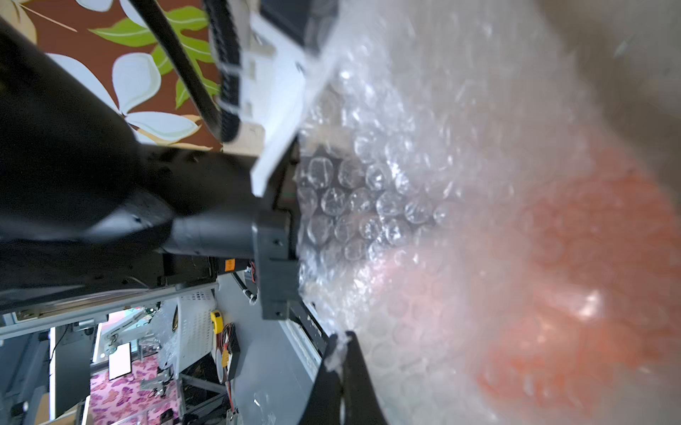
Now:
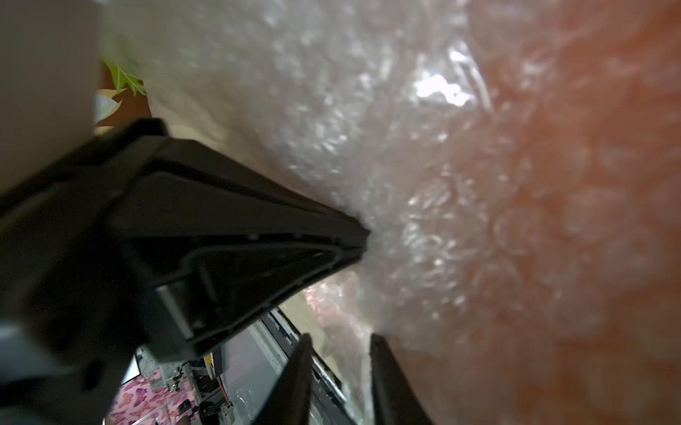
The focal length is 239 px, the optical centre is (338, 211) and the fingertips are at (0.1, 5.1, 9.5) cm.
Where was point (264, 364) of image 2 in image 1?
[297, 369]
